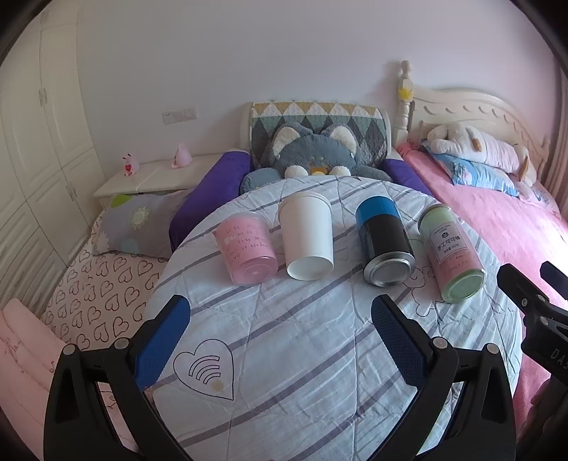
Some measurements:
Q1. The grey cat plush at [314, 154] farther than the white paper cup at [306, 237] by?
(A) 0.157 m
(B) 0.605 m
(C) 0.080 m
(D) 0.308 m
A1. (B) 0.605 m

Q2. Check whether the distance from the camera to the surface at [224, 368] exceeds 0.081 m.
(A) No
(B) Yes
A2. (B) Yes

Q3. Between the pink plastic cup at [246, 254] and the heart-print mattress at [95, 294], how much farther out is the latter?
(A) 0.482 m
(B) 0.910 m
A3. (A) 0.482 m

